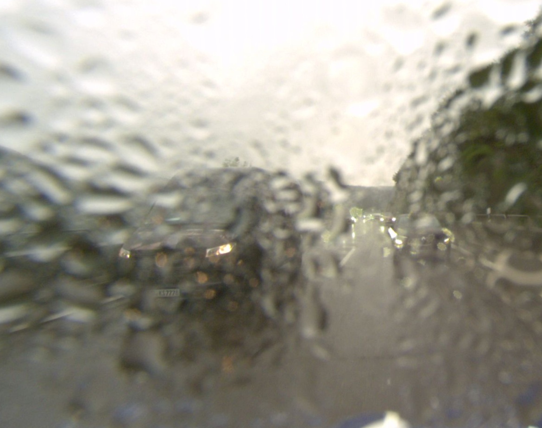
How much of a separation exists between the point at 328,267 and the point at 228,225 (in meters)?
5.22

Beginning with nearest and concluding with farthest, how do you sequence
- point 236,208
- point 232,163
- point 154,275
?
point 154,275
point 236,208
point 232,163

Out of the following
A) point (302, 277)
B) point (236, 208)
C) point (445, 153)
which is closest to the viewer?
point (236, 208)

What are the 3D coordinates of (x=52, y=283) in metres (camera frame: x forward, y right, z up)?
(9.98, -4.06, -1.39)

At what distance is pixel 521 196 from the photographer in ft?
98.6

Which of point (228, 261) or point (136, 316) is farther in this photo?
point (136, 316)

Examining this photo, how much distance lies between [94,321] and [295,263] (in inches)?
203

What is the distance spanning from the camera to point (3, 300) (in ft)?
29.5

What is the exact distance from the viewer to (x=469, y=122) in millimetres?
45238

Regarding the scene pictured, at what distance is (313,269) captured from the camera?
1233cm

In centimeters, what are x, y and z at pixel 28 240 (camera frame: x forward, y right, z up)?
(976, -437, -51)

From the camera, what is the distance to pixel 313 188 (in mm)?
80096

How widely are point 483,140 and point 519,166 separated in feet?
34.8

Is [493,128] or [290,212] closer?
[290,212]

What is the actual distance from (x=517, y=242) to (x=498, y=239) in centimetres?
220

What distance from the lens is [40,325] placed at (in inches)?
330

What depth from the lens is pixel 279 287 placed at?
9.79m

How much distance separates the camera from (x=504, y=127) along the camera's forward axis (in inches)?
1478

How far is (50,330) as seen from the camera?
7530mm

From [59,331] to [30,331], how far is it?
1.60ft

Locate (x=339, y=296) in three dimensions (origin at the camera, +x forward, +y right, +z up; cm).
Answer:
(830, 141, -162)

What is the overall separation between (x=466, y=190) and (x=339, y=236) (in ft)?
67.7

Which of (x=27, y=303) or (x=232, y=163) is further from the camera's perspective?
(x=232, y=163)
